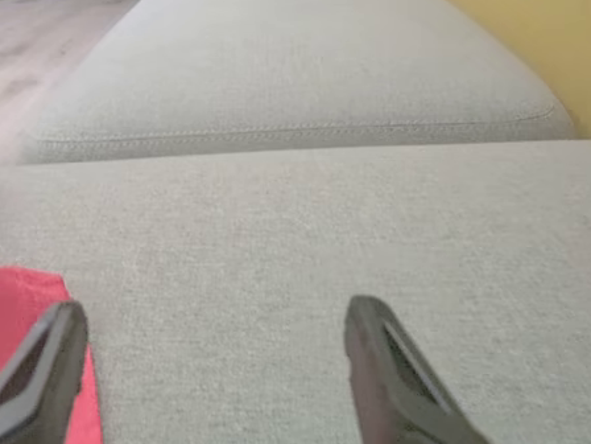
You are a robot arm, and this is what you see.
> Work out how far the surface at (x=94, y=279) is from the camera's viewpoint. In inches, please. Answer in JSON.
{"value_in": 11.3}
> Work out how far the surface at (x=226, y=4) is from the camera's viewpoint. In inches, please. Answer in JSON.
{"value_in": 38.1}
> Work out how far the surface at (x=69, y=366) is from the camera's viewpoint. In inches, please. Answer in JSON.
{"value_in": 3.6}
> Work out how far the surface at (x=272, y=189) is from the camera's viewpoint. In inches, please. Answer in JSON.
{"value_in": 15.0}
